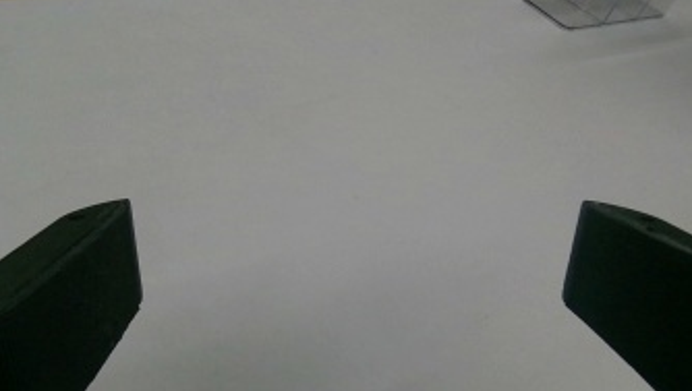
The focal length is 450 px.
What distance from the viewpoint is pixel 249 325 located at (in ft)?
0.545

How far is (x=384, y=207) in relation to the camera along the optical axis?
21.8 centimetres

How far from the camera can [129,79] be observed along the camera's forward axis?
252mm

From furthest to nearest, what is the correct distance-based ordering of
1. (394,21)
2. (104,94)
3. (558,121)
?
1. (394,21)
2. (558,121)
3. (104,94)

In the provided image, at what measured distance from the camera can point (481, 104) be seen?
290mm

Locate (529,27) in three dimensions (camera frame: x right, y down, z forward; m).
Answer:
(0.146, -0.135, 0.373)

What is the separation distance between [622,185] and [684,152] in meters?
0.067

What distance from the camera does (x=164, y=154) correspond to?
0.714 feet

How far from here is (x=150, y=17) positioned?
11.78 inches

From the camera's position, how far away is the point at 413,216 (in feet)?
0.713

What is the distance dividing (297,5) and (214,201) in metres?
0.202

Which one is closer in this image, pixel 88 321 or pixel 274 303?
pixel 88 321

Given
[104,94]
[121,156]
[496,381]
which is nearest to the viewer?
[496,381]

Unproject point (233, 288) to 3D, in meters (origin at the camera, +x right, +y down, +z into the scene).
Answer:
(-0.045, 0.037, 0.176)

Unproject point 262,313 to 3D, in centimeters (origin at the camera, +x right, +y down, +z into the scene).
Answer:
(-3.3, 4.6, 17.1)

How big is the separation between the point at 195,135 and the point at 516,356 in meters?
0.181

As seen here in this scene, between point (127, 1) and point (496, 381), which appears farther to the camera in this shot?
point (127, 1)

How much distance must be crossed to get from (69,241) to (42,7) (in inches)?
11.76

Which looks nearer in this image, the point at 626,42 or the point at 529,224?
the point at 529,224

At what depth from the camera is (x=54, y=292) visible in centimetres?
6.1

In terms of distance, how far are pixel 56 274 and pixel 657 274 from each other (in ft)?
0.312

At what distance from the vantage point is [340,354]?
0.541 ft
